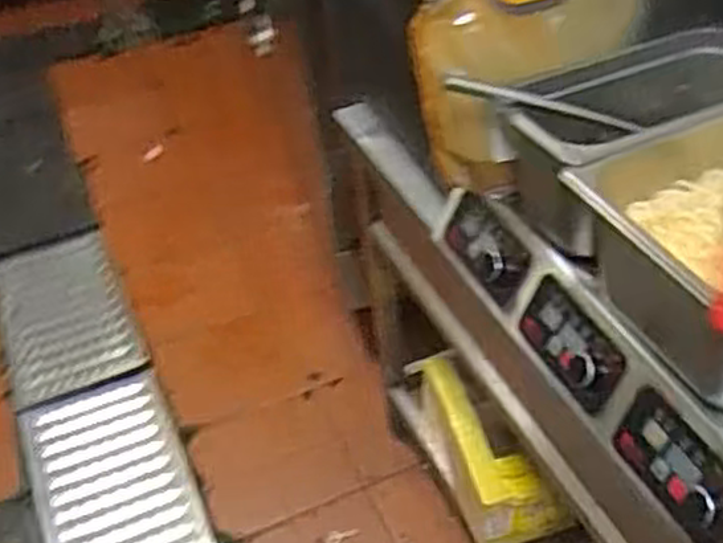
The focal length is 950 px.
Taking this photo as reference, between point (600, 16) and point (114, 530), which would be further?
point (114, 530)

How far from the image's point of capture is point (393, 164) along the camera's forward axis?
4.816 ft

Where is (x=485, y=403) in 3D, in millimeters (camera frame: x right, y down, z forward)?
(228, 242, 1701)

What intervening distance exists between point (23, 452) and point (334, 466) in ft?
2.389

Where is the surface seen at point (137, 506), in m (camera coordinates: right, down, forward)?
(-0.464, 0.496, 2.026)

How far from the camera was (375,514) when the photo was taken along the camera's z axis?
1822 millimetres

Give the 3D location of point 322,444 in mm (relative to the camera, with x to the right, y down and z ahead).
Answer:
(-79, 371, 2020)

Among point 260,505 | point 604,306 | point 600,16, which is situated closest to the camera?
point 604,306

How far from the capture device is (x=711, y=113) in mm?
919

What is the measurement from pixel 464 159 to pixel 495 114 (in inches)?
3.65

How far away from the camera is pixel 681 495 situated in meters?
0.792

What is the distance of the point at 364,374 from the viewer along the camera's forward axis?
82.91 inches

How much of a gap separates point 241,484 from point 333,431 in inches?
8.65

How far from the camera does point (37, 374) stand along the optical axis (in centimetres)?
236.6

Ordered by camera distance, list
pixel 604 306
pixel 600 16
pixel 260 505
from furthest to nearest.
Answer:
pixel 260 505 > pixel 600 16 > pixel 604 306

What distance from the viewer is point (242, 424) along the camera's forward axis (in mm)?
2142

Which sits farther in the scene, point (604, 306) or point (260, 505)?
point (260, 505)

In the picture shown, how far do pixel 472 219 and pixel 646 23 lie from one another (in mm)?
360

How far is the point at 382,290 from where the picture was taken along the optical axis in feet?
6.936

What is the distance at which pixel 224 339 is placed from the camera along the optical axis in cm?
242.4

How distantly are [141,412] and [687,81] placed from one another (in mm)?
1529

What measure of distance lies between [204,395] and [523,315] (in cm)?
136.3
